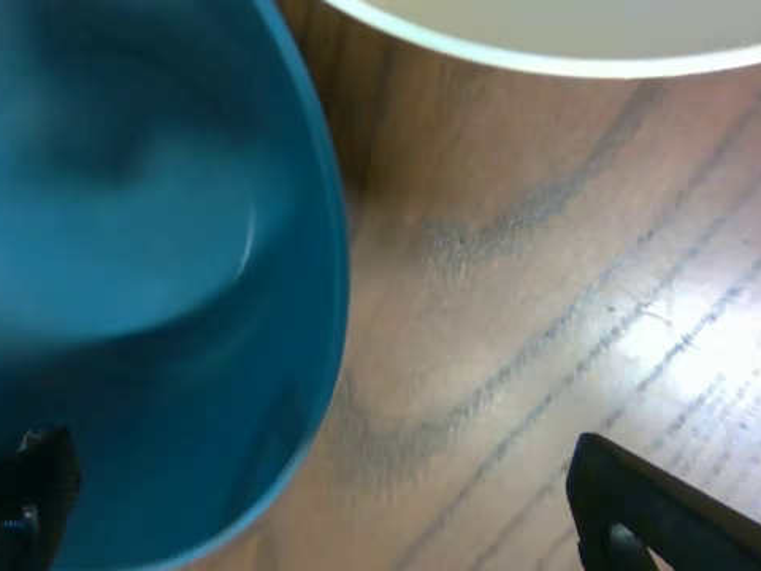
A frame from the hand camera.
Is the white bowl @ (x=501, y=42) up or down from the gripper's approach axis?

up

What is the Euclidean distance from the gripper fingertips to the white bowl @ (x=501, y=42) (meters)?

0.078

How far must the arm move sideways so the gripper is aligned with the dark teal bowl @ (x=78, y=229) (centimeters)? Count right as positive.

-7.8

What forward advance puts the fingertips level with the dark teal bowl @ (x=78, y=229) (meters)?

0.087

